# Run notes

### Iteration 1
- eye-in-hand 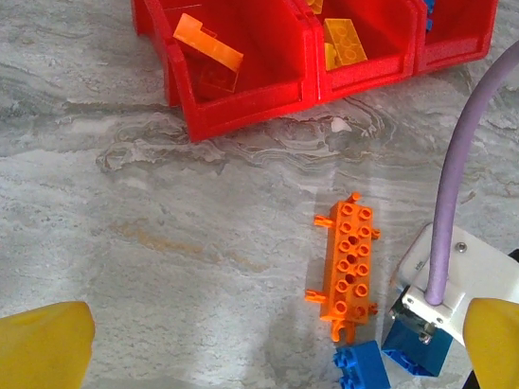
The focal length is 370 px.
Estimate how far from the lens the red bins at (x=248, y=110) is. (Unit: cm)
Approx. 31.1 cm.
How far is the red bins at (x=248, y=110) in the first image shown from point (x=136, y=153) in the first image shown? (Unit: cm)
Approx. 10.1 cm.
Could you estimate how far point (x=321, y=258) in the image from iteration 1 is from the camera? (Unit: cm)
Approx. 31.1 cm.

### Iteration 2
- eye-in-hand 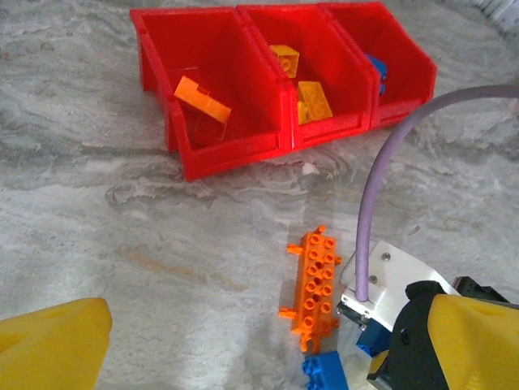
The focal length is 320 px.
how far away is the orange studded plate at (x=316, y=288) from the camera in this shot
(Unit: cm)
Approx. 30.1 cm.
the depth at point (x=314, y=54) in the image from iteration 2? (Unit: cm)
Approx. 43.8 cm.
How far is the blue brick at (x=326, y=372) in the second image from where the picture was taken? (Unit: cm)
Approx. 25.5 cm.

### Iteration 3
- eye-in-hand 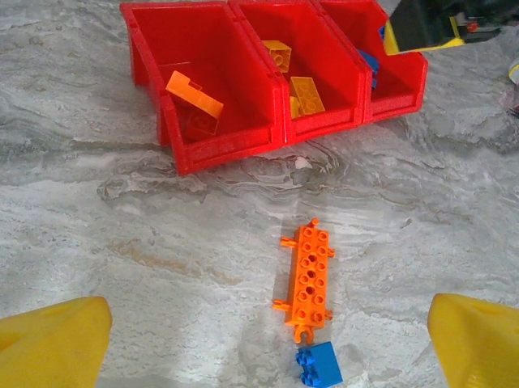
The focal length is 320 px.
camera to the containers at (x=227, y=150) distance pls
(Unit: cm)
Approx. 32.5 cm.
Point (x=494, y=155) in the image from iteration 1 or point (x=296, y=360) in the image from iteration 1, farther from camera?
Point (x=494, y=155) in the image from iteration 1.
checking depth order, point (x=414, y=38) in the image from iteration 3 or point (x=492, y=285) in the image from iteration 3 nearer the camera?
Point (x=414, y=38) in the image from iteration 3.

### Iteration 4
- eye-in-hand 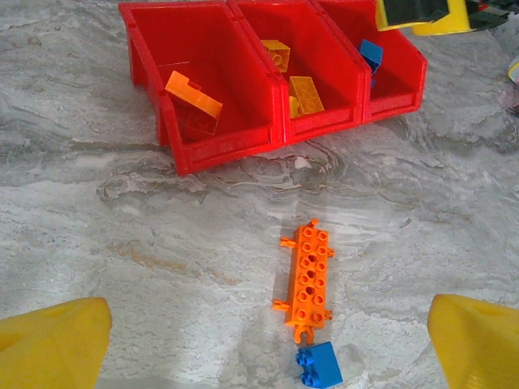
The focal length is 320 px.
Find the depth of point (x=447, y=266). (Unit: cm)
Approx. 37.8 cm.
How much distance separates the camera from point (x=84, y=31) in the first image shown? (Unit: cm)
Approx. 35.3 cm.
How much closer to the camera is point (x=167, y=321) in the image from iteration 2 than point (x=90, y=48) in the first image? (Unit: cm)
7.6 cm.
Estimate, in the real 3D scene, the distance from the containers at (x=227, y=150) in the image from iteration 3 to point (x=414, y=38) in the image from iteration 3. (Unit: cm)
Approx. 21.3 cm.
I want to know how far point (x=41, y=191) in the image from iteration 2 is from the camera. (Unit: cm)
Approx. 29.3 cm.
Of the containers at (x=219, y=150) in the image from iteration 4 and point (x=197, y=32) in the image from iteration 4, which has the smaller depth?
The containers at (x=219, y=150) in the image from iteration 4.
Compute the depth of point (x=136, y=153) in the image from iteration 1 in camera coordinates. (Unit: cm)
Approx. 31.4 cm.
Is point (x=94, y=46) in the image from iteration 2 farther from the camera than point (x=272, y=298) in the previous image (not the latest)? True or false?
True.
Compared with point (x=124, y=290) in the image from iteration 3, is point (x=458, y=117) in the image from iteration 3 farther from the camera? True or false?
True.
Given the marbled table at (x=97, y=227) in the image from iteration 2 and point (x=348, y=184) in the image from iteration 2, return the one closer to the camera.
The marbled table at (x=97, y=227) in the image from iteration 2.
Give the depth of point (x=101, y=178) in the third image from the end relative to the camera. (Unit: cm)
Approx. 31.3 cm.
